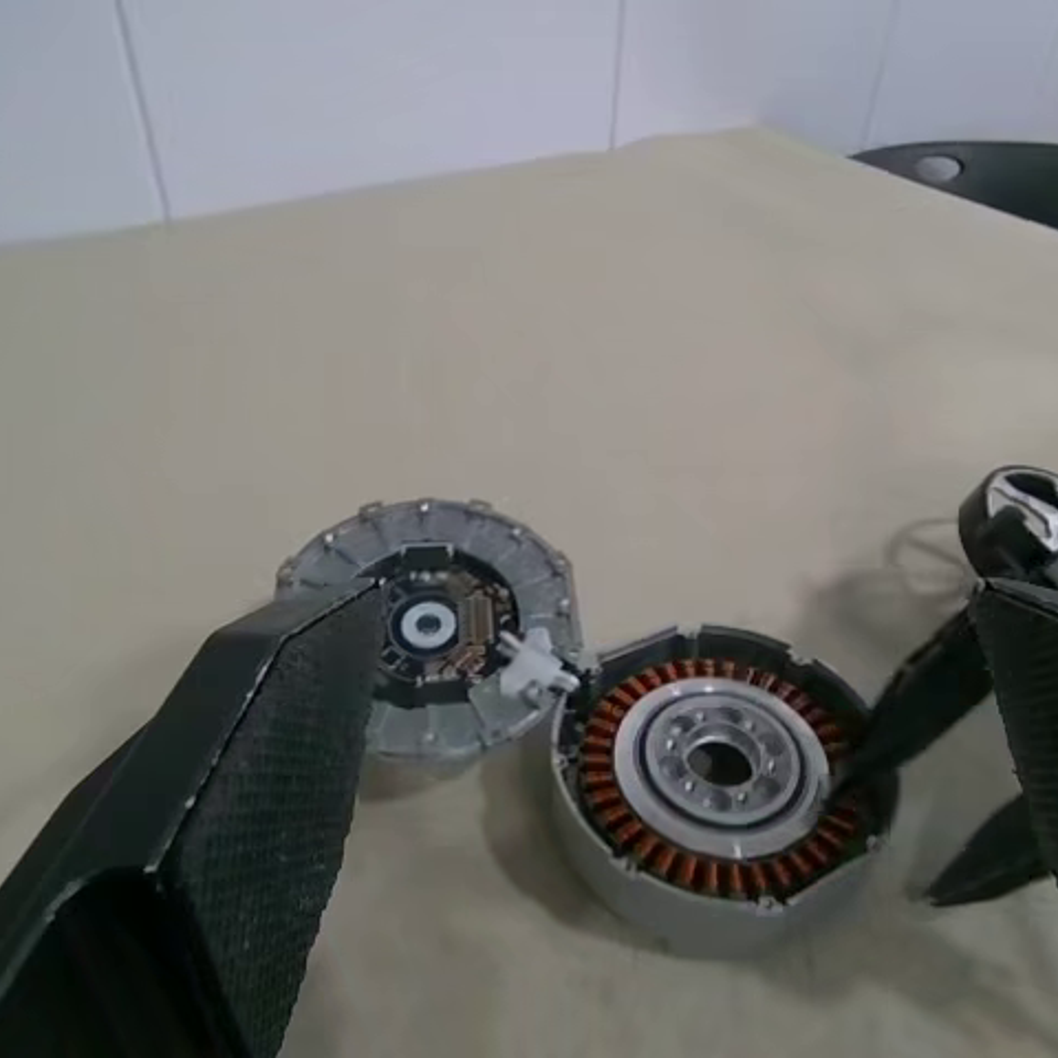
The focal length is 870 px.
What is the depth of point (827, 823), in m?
0.209
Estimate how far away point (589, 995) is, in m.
0.196
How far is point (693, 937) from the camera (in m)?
0.202
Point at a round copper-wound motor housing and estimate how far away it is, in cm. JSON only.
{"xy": [719, 774], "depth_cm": 21.9}
